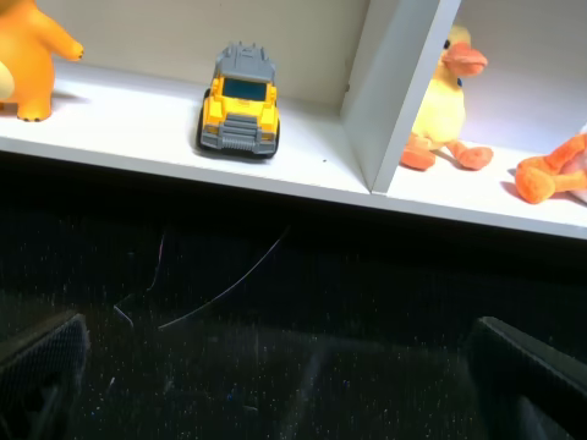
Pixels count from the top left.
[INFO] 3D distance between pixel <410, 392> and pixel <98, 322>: 22.0 cm
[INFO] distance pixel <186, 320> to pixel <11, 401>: 21.6 cm
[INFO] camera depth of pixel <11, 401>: 7.0 cm
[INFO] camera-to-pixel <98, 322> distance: 26.4 cm
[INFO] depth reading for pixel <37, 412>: 8.0 cm
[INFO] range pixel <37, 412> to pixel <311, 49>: 44.0 cm
